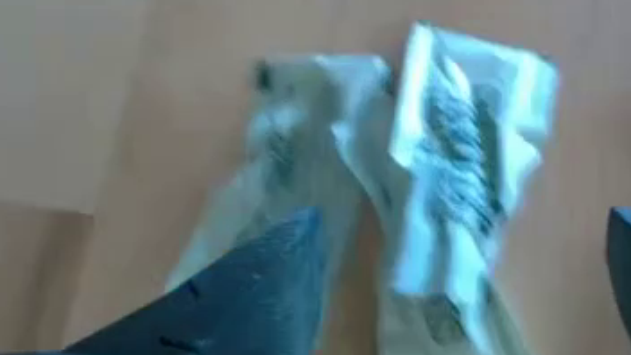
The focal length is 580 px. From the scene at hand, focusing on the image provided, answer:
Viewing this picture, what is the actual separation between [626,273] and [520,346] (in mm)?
35

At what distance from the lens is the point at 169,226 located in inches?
5.28

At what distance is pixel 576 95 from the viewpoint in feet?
0.407

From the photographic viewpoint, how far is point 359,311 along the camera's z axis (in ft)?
0.412

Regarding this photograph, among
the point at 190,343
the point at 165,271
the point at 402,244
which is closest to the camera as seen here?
the point at 190,343

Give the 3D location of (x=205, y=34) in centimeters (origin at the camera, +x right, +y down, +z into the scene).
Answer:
(-2.5, -3.3, 13.8)

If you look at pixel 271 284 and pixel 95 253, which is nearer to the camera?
pixel 271 284

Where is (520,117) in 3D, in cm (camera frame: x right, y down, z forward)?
(4.5, -1.3, 12.1)

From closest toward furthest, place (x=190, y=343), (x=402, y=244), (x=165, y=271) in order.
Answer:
(x=190, y=343)
(x=402, y=244)
(x=165, y=271)

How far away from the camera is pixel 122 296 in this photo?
134 millimetres

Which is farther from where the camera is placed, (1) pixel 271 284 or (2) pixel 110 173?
(2) pixel 110 173

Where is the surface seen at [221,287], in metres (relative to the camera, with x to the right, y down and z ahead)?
(-0.011, 0.014, 0.078)

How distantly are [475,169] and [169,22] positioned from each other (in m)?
0.078

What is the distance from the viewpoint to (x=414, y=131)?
11.8cm

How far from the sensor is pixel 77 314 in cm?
13.5

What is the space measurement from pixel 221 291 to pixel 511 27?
90 mm

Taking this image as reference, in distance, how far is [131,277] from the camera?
13.4cm

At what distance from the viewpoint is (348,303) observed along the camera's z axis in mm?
126

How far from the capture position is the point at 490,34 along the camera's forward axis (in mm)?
128

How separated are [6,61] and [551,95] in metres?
0.124

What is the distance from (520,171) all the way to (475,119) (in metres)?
0.015

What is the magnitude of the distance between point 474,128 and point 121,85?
80 mm

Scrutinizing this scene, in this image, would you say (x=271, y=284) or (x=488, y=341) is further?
(x=488, y=341)
